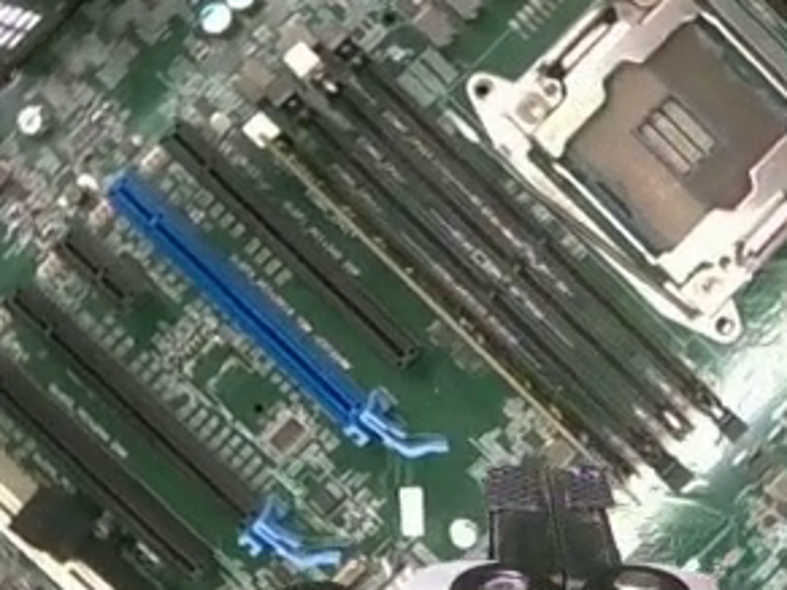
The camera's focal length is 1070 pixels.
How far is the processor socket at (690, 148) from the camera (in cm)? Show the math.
Physical span ≈ 8.3 cm
Edges: (569, 30), (784, 240)
Apparent span = √((784 − 569)² + (240 − 30)²) = 301 px
Depth = focal length × physical span / apparent span = 1070 × 8.3 / 301 = 29.5 cm
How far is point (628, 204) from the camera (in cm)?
29.6
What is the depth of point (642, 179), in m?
0.30
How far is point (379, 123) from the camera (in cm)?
29.0
